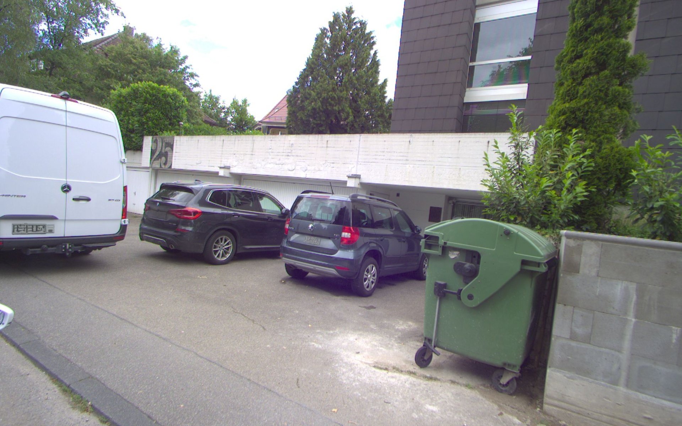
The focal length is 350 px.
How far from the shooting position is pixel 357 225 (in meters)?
5.70

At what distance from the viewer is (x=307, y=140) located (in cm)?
1088

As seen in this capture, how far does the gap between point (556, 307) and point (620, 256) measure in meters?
0.97

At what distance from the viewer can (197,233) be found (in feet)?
22.1

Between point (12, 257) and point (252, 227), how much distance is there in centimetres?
419

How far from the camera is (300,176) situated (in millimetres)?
10991

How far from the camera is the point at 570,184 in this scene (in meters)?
3.93

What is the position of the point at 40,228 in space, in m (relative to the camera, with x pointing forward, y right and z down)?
(5.07, -4.37, 0.08)

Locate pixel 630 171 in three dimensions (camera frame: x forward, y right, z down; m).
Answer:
(4.06, 3.34, -0.56)

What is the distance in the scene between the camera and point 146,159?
1540 centimetres

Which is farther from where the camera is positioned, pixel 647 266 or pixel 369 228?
pixel 369 228

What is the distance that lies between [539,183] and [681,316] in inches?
87.3

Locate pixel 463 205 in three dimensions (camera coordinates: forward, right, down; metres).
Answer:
(11.34, 3.91, -0.53)

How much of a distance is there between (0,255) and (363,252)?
6.39m

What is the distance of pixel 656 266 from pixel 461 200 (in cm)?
890

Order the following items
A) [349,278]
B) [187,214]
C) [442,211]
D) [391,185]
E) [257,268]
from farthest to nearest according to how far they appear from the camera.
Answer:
1. [442,211]
2. [391,185]
3. [257,268]
4. [187,214]
5. [349,278]

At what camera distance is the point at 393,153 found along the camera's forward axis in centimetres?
940

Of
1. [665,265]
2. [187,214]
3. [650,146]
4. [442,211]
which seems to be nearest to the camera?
[665,265]

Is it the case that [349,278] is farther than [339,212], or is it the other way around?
[339,212]

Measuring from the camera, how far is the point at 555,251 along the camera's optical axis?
10.7ft

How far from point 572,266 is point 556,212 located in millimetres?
1636

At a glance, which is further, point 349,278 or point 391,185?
point 391,185

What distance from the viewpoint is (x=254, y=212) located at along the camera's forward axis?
7.96m
